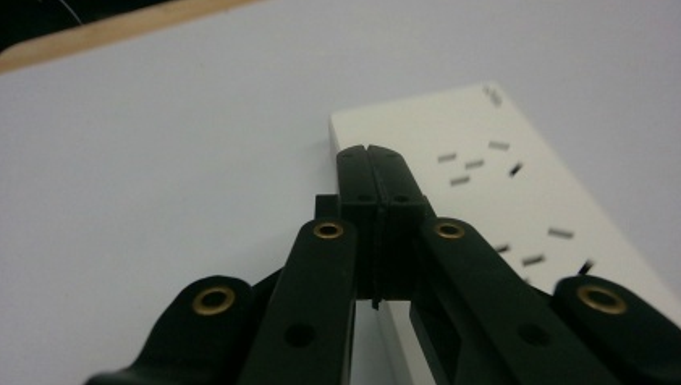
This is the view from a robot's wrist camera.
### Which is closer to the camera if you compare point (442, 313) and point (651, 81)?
That would be point (442, 313).

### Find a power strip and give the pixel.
(500, 193)

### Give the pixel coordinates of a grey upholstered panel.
I can't spot any grey upholstered panel.

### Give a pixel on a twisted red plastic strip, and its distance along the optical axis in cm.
I can't find the twisted red plastic strip in this picture.

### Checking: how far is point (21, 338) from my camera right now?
That's 14.1 cm.

